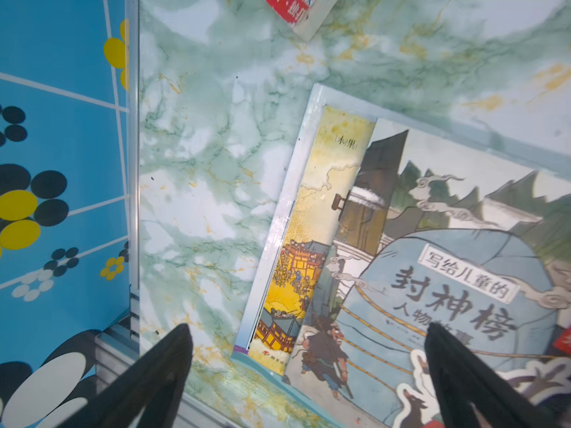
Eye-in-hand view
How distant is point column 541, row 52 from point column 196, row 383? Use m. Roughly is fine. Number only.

0.42

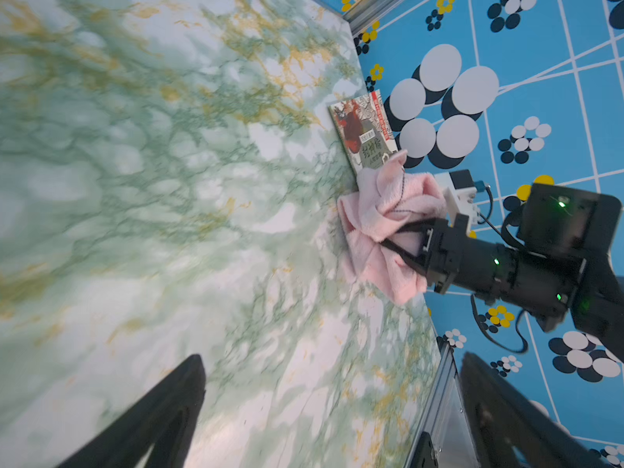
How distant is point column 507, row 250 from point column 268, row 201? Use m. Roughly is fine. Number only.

0.26

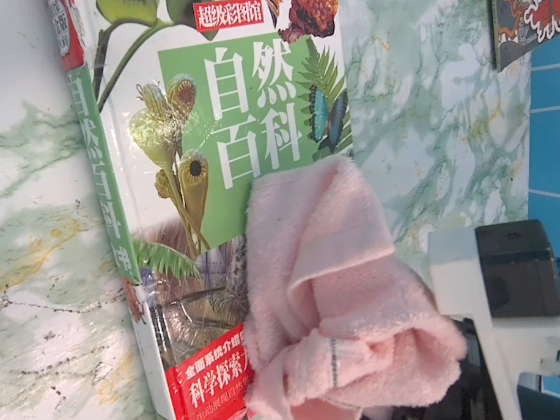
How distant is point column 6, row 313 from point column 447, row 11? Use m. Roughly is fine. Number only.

0.45

